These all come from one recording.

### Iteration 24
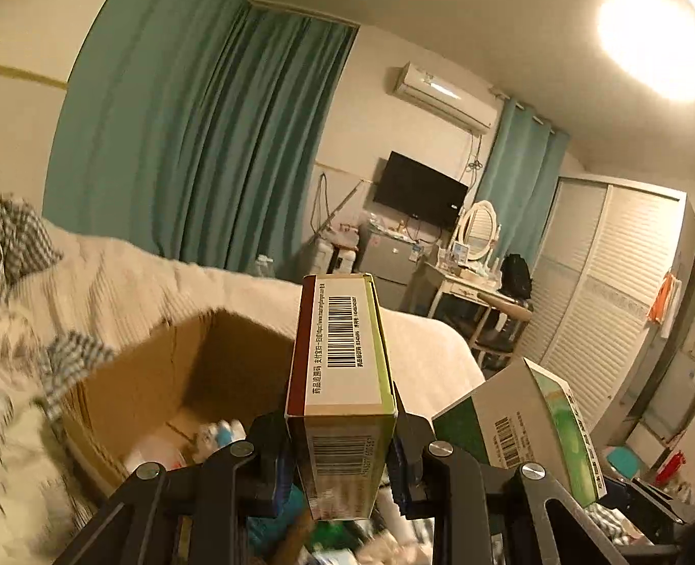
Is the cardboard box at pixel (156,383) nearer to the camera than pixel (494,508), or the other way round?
pixel (494,508)

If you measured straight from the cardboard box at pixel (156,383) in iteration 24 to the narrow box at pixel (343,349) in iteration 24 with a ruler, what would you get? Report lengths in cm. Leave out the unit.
33

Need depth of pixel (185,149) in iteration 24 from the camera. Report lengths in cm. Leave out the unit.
182


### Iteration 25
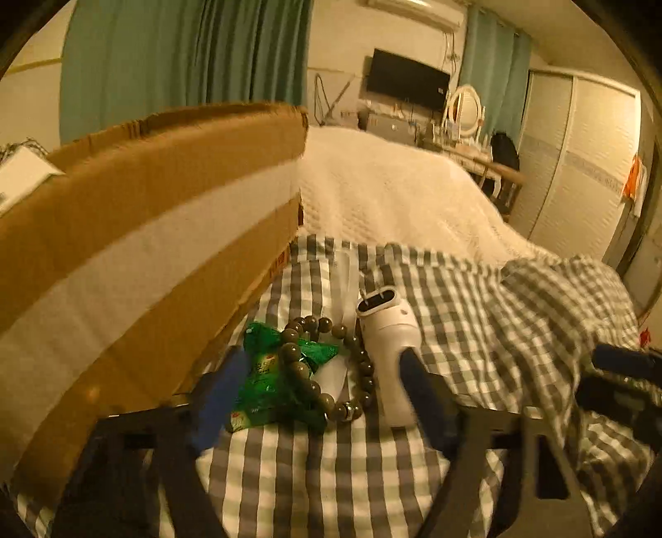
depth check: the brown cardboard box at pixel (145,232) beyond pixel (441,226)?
nope

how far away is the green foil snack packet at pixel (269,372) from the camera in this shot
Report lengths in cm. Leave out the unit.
14

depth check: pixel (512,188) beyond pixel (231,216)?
yep

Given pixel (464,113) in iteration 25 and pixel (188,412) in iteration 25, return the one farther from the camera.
pixel (464,113) in iteration 25

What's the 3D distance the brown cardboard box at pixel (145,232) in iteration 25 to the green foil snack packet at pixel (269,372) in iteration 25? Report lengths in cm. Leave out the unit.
10


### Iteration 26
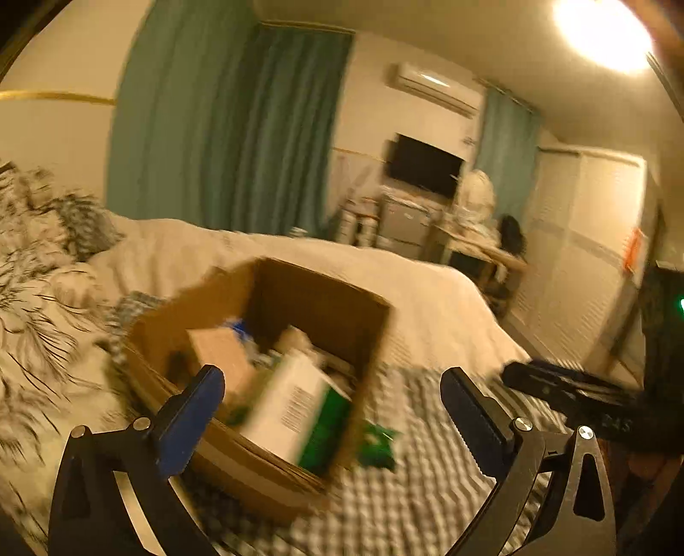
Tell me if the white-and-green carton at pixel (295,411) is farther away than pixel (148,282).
nope


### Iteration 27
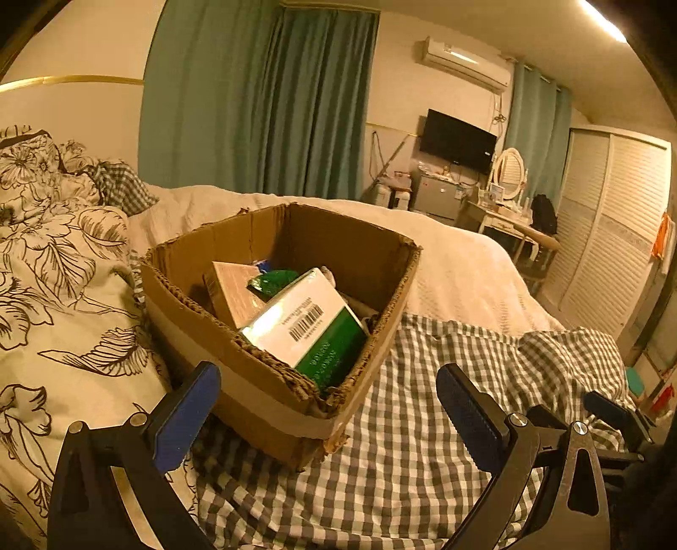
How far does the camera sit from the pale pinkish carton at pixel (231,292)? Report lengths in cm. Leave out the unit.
27

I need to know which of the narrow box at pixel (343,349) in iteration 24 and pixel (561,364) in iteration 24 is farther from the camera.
pixel (561,364) in iteration 24

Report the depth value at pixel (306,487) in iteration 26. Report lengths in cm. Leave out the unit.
13

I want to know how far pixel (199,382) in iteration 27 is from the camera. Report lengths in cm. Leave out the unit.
8

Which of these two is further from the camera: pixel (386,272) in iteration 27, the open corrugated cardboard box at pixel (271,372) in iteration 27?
pixel (386,272) in iteration 27

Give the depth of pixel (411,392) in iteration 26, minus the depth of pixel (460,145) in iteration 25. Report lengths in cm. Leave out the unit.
-133

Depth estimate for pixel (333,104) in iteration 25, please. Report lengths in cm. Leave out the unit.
177

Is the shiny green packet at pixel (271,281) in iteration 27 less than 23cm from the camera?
nope

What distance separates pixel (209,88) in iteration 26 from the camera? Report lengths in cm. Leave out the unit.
117

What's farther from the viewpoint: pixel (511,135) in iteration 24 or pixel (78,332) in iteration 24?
pixel (511,135) in iteration 24

